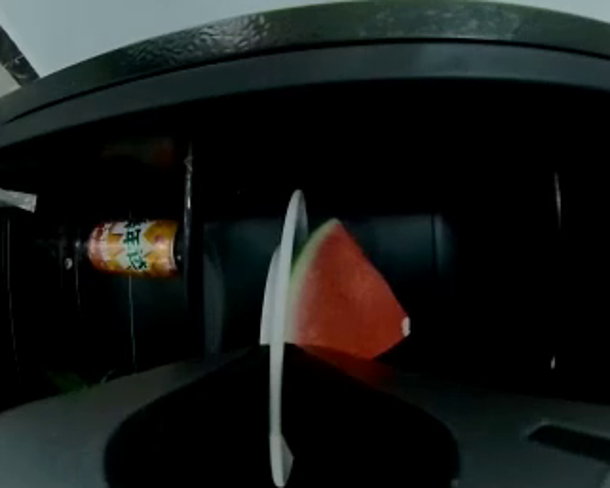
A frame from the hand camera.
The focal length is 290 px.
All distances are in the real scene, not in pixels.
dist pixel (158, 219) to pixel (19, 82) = 26.1 inches
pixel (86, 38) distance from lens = 14.6 inches
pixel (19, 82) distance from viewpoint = 17.1 inches
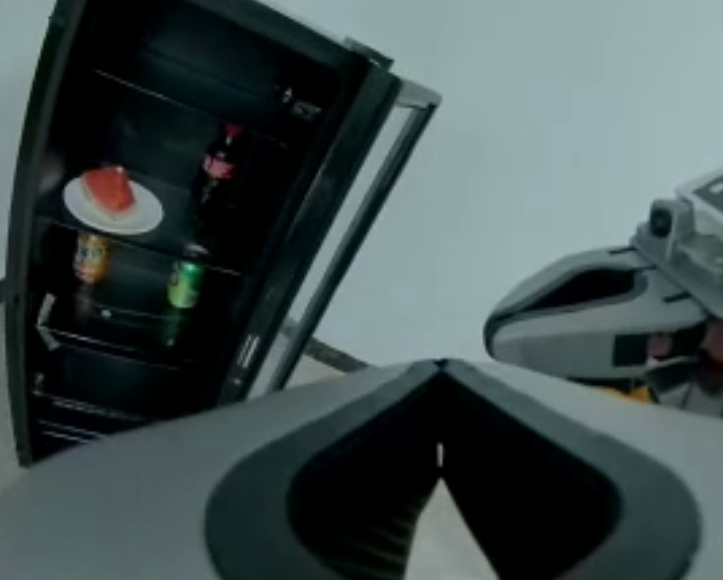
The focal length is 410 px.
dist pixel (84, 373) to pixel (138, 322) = 7.8 inches
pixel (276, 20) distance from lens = 15.7 inches
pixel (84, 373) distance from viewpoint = 34.4 inches
